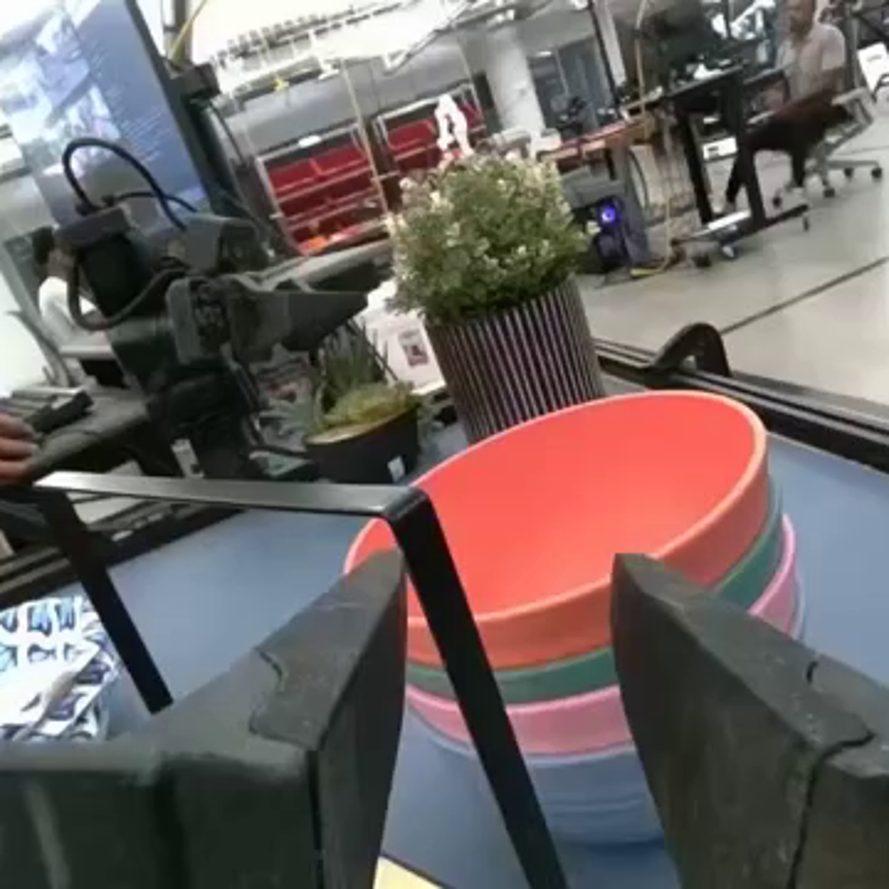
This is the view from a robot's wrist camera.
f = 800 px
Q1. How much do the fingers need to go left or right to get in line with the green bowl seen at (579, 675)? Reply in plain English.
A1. It's 2.9 cm to the right.

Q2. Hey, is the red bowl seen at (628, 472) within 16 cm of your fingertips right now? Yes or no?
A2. no

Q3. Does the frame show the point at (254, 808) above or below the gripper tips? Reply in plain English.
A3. In the frame, the point at (254, 808) is below the gripper tips.

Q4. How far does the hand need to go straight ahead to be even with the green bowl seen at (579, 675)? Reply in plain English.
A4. About 9.2 cm.

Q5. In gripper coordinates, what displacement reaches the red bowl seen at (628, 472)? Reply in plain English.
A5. The gripper should go 6.8 cm to the right, 6.9 cm down and 21.0 cm forward.

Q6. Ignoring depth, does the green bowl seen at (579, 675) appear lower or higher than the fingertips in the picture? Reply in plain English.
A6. In the picture, the green bowl seen at (579, 675) appears lower than the fingertips.

